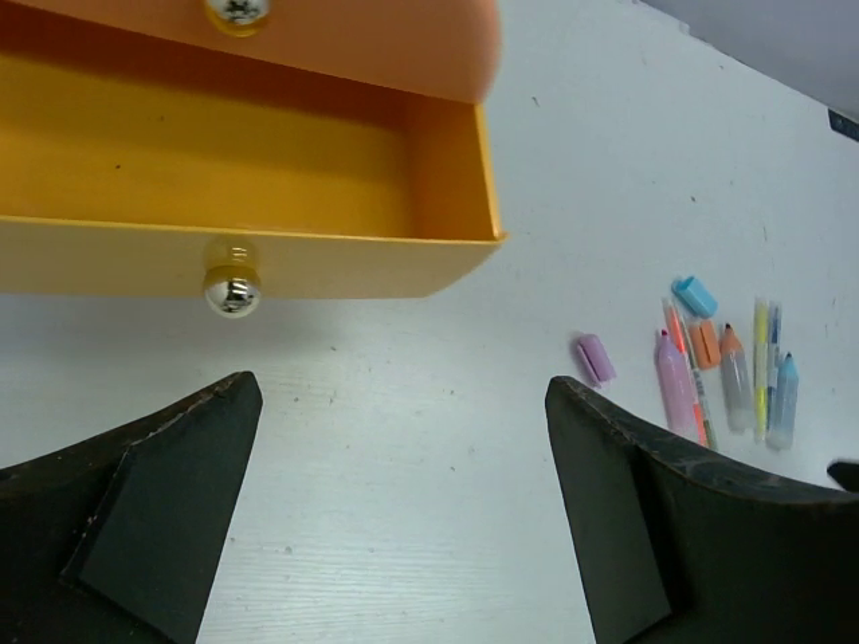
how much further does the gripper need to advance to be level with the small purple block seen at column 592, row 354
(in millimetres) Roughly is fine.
Estimated 177 millimetres.

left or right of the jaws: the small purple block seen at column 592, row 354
Going by the photo, right.

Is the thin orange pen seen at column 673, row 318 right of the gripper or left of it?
Right, that's it.

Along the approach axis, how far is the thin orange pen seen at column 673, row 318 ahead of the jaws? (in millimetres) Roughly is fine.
Close to 241 millimetres.

